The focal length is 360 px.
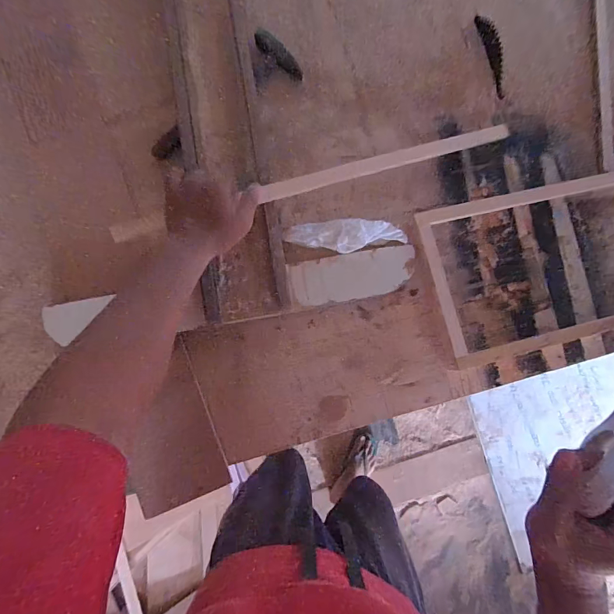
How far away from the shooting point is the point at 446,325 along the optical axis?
21.14 inches

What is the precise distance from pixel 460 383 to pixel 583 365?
41.21 inches

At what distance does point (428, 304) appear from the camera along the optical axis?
21.42 inches

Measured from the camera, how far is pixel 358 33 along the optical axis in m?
0.65

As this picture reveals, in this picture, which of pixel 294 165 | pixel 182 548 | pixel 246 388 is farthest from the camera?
pixel 182 548

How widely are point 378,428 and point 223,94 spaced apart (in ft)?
3.53

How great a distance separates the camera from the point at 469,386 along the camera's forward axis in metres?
0.53

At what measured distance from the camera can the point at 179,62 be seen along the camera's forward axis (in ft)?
1.83

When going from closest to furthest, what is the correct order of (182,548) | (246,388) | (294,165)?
(246,388) < (294,165) < (182,548)

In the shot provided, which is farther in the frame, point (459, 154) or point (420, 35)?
point (420, 35)

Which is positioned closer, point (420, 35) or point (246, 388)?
point (246, 388)

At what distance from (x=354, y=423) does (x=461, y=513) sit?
0.98 metres

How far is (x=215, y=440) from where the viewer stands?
53.3cm

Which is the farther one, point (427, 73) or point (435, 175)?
point (427, 73)

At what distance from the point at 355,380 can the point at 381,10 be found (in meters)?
0.66

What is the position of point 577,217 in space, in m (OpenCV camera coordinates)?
(0.460, -0.151, 0.585)

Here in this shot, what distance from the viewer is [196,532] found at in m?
1.21

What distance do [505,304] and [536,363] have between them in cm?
10.5

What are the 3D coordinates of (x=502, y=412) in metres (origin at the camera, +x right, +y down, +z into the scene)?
(0.710, 0.384, 1.259)

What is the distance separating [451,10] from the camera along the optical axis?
0.65 metres

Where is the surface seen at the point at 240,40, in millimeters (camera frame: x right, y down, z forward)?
(-103, -422, 588)

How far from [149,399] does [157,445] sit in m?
0.07

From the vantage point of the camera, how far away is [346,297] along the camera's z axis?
1.814 feet
